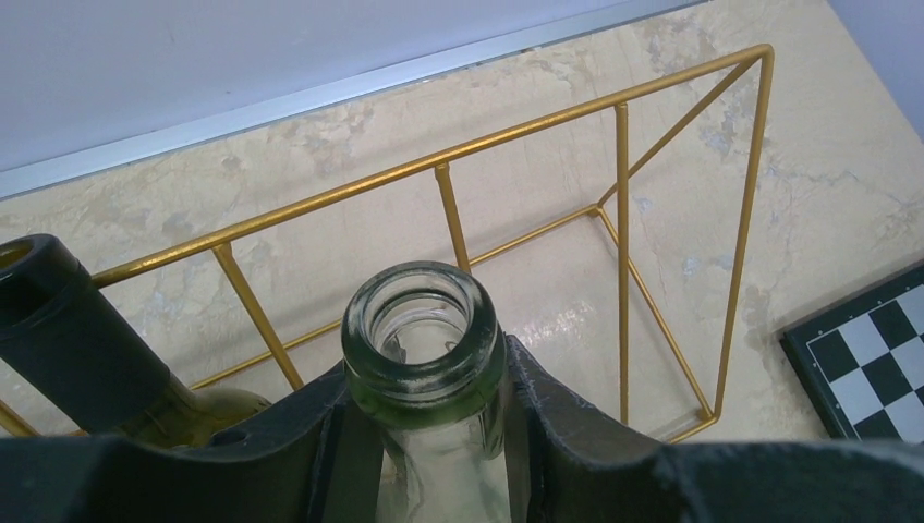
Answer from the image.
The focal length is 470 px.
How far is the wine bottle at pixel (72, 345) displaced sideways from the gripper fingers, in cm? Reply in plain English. Taken left-right from the claw, the wine bottle at pixel (72, 345) is located 10.3 cm to the left.
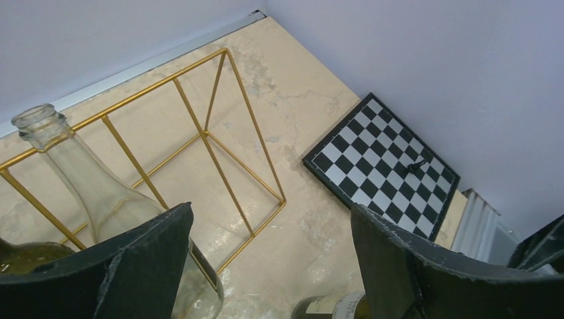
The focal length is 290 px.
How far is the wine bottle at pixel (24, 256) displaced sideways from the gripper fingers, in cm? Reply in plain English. Taken left-right from the claw, the wine bottle at pixel (24, 256) is located 19.8 cm to the left.
